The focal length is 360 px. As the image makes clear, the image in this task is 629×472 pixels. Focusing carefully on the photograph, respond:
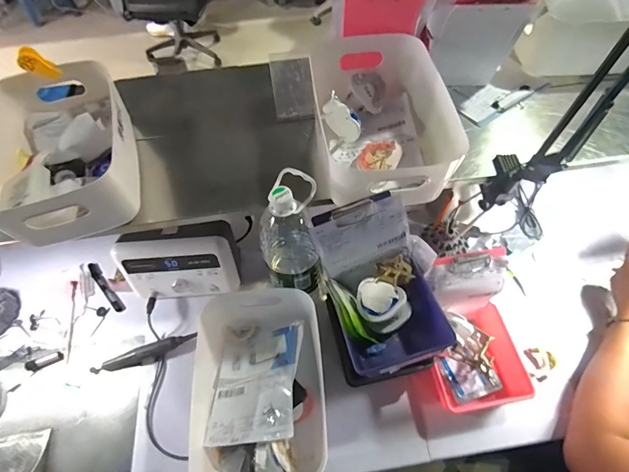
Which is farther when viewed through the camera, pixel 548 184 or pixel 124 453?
pixel 548 184

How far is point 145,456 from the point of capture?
62.2 centimetres

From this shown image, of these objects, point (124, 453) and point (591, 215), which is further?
point (591, 215)

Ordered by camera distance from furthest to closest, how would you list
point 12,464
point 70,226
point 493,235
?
point 493,235, point 12,464, point 70,226

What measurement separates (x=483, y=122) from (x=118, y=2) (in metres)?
2.43

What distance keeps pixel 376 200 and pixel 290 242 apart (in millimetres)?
188

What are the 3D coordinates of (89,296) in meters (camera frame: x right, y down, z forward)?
(-0.487, 0.130, 0.775)

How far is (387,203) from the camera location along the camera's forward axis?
20.97 inches

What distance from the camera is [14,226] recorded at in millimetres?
495

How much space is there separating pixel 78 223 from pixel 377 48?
1.890ft

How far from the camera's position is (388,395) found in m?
0.66

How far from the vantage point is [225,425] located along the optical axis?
1.953 ft

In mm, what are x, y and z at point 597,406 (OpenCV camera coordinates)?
(466, 281, 591)

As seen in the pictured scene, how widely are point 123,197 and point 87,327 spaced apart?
1.192 ft

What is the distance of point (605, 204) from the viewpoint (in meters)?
0.88

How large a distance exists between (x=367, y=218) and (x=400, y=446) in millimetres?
405

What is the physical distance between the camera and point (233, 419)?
0.60 meters

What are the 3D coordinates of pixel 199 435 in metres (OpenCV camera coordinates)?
(-0.179, 0.312, 0.561)

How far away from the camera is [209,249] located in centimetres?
66.6

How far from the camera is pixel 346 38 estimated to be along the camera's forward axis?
64.3 cm

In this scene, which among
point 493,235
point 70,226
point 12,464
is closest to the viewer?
point 70,226

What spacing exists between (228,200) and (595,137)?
0.66 metres

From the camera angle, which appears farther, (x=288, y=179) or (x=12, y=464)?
(x=12, y=464)
